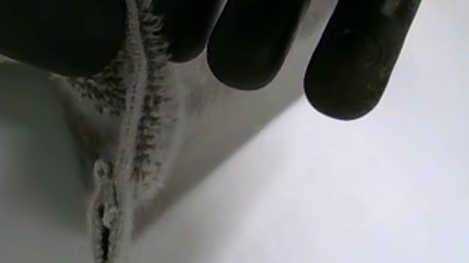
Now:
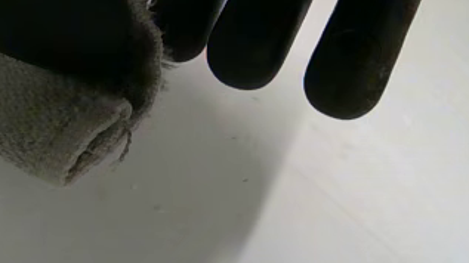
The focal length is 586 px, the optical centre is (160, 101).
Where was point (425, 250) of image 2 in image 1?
out of view
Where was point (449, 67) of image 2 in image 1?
out of view
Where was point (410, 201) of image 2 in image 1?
out of view
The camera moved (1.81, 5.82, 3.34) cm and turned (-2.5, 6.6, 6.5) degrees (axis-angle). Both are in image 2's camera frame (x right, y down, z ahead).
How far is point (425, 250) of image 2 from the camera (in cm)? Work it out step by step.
In image 1: out of view, so can't triangulate
Depth by eye ~ 18.2 cm
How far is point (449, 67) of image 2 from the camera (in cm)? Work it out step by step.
In image 1: out of view, so can't triangulate
Depth by eye ~ 30.4 cm
